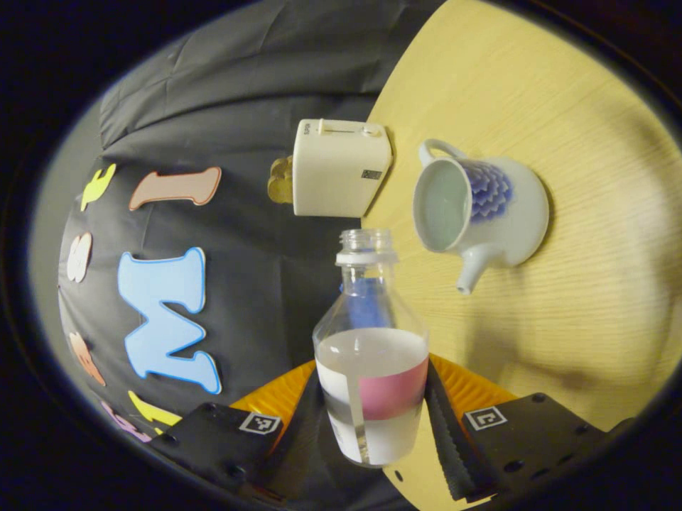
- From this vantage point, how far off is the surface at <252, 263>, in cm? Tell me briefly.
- Maybe 48.0 centimeters.
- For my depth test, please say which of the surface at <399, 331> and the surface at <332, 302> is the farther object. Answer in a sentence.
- The surface at <332, 302> sits farther back.
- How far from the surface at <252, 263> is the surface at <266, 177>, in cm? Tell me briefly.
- 26.0 centimeters or so.
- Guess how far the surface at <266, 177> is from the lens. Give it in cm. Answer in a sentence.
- That's 54.4 centimeters.
